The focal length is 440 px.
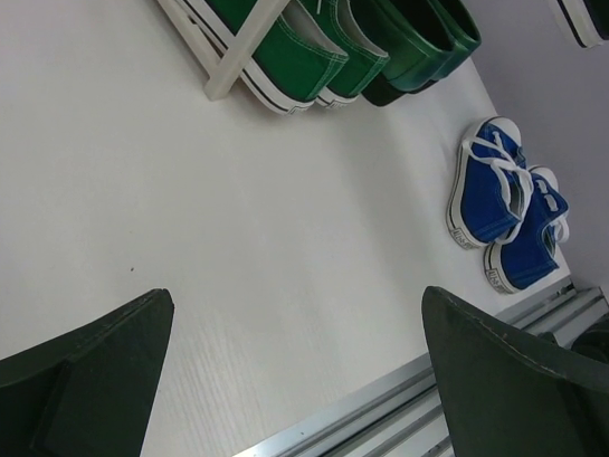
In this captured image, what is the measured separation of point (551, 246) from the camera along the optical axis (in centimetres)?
55.2

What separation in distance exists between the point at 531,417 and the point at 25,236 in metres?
0.310

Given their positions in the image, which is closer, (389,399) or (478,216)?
(389,399)

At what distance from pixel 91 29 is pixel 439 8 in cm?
38.4

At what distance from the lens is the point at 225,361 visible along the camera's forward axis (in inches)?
13.06

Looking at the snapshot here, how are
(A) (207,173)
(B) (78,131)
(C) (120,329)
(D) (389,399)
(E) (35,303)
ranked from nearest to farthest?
(C) (120,329) < (E) (35,303) < (B) (78,131) < (A) (207,173) < (D) (389,399)

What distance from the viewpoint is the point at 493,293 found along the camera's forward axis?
556mm

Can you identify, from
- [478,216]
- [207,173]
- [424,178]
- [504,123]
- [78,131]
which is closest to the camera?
[78,131]

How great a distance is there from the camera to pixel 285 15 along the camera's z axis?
381 mm

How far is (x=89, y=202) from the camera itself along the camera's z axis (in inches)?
12.50

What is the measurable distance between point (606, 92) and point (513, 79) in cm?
13.7

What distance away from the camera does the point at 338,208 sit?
1.497 ft

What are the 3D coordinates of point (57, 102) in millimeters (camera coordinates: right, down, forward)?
(-189, -97, 330)

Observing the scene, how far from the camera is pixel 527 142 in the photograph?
74.9 cm

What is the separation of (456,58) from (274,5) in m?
0.316

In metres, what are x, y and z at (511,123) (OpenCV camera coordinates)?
(0.307, -0.155, 0.657)

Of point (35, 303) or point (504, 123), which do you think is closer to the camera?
point (35, 303)

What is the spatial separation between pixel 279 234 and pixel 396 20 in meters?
0.270

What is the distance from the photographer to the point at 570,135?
704 mm

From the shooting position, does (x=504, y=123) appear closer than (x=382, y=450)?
No

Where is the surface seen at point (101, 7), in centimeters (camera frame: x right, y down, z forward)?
(-17.9, -19.5, 38.2)

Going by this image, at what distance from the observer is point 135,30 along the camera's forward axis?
39.4cm

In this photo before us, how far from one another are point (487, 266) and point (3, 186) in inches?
20.39
